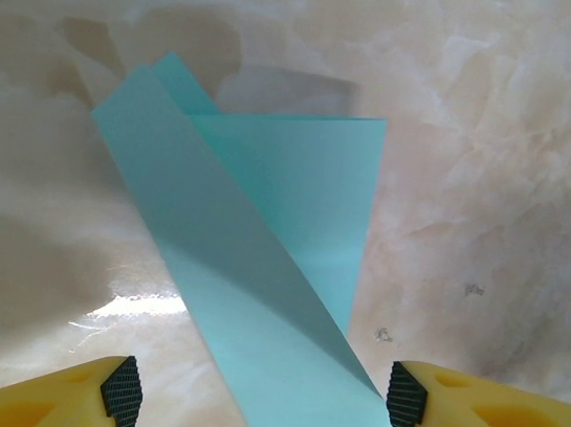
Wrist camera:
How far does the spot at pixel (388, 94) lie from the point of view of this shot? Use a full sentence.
Judging by eye, the spot at pixel (388, 94) is 13.0 centimetres from the camera.
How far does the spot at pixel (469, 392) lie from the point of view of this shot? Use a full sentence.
Judging by eye, the spot at pixel (469, 392) is 7.4 centimetres from the camera.
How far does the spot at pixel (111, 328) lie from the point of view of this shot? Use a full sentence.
Judging by eye, the spot at pixel (111, 328) is 10.8 centimetres from the camera.
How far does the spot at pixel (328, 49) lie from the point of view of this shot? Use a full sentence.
Judging by eye, the spot at pixel (328, 49) is 11.4 centimetres from the camera.
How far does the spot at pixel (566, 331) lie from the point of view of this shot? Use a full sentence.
Judging by eye, the spot at pixel (566, 331) is 25.6 centimetres from the camera.
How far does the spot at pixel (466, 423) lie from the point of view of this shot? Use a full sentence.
Judging by eye, the spot at pixel (466, 423) is 6.4 centimetres from the camera.
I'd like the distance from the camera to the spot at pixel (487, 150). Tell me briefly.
The depth of the spot at pixel (487, 150) is 16.2 centimetres.
